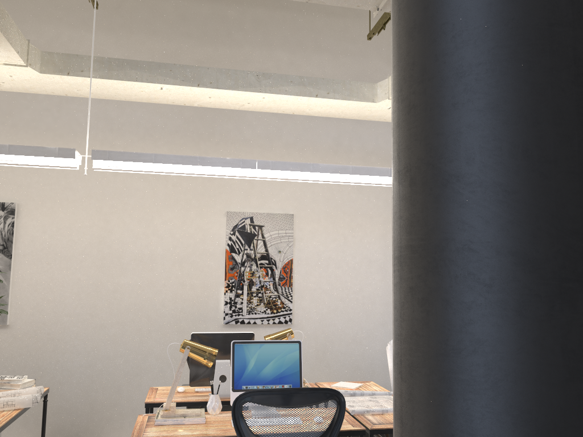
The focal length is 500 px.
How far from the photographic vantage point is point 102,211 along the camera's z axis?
203 inches

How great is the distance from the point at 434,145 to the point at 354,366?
473 centimetres

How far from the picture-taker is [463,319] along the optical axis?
1.04 m

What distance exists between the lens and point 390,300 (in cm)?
568

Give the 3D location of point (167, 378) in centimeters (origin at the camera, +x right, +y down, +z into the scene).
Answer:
(-126, 154, 511)

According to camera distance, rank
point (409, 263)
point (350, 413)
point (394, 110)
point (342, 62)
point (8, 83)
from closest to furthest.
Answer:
point (409, 263)
point (394, 110)
point (350, 413)
point (8, 83)
point (342, 62)

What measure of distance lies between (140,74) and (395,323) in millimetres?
3282

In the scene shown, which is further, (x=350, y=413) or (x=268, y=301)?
(x=268, y=301)

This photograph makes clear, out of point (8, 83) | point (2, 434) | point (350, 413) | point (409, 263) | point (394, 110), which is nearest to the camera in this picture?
point (409, 263)

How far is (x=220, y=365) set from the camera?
3.82 metres

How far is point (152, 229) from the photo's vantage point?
5.23 metres

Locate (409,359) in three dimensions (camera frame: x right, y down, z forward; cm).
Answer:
(27, 30, 114)

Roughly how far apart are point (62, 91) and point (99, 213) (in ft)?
4.72

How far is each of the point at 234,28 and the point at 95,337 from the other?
3.61 meters

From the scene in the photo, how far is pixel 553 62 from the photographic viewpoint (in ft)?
3.39

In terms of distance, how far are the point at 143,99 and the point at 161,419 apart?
2.55m

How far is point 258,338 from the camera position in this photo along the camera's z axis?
5338 millimetres

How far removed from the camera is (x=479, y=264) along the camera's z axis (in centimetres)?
103

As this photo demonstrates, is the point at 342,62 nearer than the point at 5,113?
No

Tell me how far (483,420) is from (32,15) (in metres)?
5.80

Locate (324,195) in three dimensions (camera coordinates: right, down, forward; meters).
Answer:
(0.37, -0.34, 5.64)

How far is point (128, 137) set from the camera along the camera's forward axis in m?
5.28
